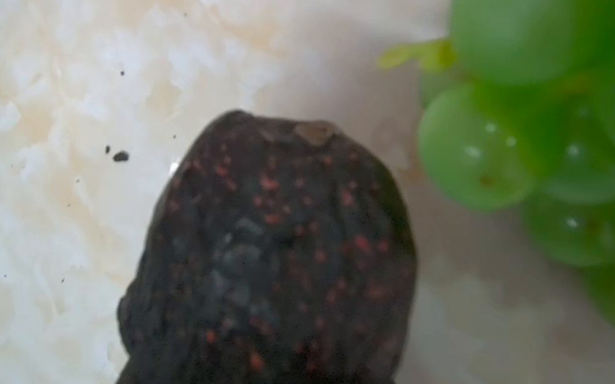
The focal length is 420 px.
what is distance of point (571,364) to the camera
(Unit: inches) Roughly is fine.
approximately 4 inches

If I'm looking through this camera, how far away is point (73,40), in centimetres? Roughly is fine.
approximately 12 centimetres

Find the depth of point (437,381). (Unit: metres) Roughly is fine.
approximately 0.11 metres

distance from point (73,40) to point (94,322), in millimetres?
approximately 87 millimetres

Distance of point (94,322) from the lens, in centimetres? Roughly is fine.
approximately 14 centimetres

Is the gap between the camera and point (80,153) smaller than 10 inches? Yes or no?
yes

